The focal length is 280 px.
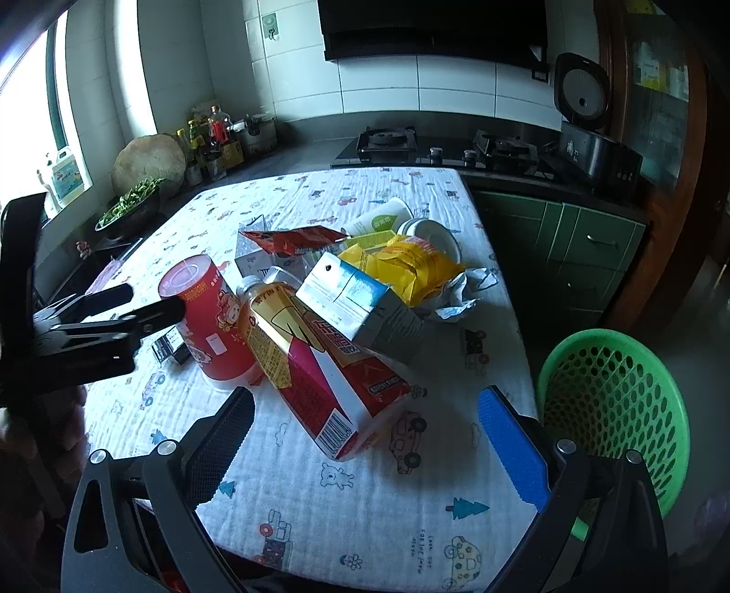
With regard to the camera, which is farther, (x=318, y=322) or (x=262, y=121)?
(x=262, y=121)

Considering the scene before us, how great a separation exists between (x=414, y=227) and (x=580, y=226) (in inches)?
28.42

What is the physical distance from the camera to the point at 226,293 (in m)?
0.218

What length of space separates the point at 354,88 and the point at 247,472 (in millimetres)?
1281

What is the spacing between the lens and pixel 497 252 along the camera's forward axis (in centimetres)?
78.5

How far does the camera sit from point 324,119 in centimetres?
101.5

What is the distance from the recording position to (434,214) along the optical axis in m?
0.455

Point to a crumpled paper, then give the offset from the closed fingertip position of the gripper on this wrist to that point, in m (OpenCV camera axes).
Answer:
(461, 292), offset (0.076, -0.051, 0.084)

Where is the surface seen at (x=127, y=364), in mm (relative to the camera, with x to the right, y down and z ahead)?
(-116, 27, 100)

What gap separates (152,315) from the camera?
0.435 ft

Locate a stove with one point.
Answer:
(388, 136)

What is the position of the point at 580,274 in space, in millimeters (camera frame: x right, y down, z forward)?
(758, -127, 762)

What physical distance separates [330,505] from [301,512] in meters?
0.023

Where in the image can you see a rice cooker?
(588, 132)

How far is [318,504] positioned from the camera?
0.172 m

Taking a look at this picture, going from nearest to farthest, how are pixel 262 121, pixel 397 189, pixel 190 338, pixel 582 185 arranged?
pixel 190 338
pixel 397 189
pixel 582 185
pixel 262 121

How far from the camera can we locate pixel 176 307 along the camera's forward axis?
155 mm

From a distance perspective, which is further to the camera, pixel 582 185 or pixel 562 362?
pixel 582 185

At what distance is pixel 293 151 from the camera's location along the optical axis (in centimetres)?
97.7

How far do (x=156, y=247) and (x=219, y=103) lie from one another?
3.336 feet

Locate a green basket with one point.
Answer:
(615, 415)
